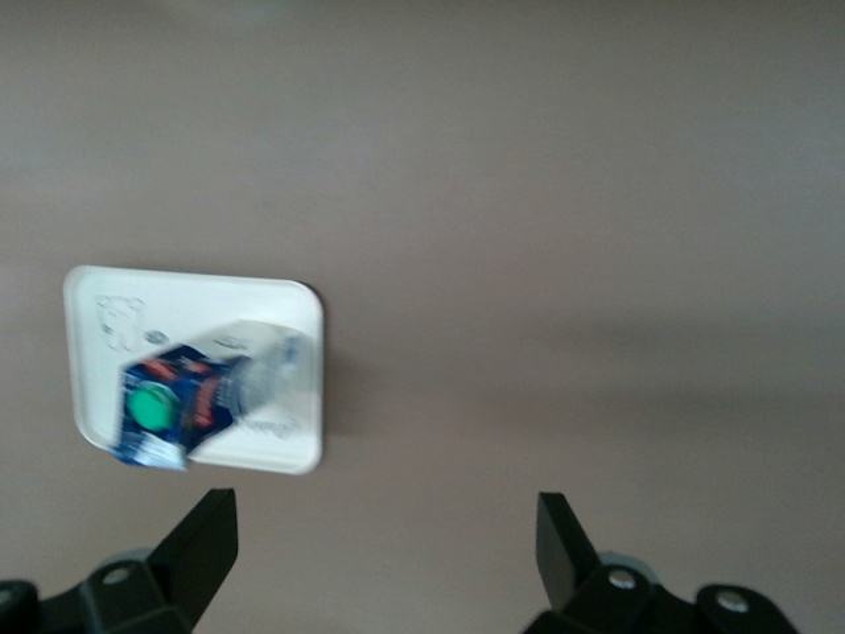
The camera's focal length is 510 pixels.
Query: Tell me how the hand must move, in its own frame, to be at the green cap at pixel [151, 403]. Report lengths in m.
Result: Left 0.192 m, then down 0.028 m, then forward 0.214 m.
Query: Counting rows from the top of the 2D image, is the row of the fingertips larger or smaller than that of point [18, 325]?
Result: Larger.
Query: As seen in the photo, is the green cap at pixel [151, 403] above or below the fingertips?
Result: Above.
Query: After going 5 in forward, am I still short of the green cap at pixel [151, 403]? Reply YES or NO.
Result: YES.
